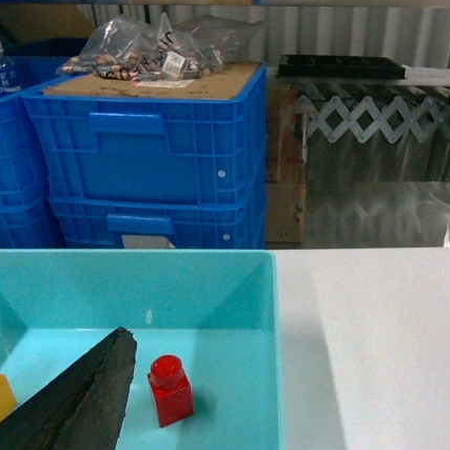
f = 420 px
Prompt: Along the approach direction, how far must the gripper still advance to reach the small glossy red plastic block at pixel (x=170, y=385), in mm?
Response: 168 millimetres

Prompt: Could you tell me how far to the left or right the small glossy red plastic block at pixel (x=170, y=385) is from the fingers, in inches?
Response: Left: 3.6 inches

